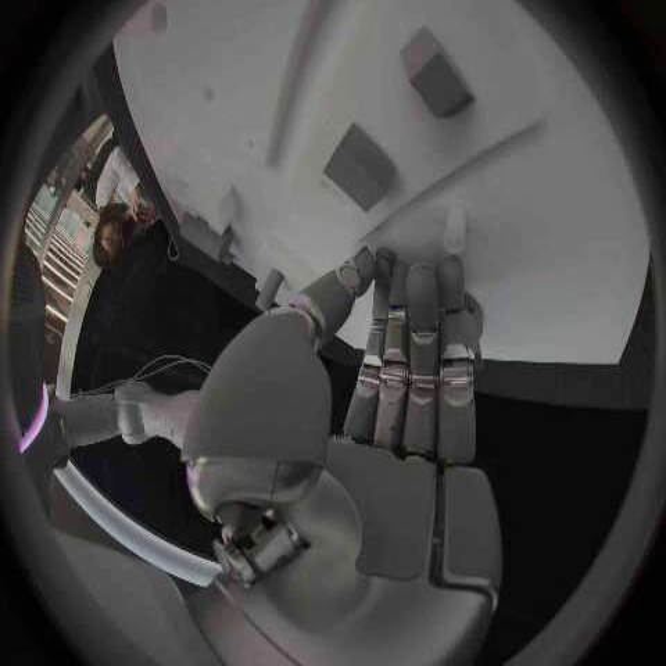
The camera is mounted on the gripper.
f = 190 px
Please tell me whether the point at column 290, row 262 or the point at column 360, row 164 is farther from the camera.
point at column 290, row 262

How far is the point at column 294, row 129 from me, looking through this camera? (Unit: centimeters)
7.0

Which one's further back, the point at column 293, row 274 or the point at column 290, row 156?
point at column 293, row 274

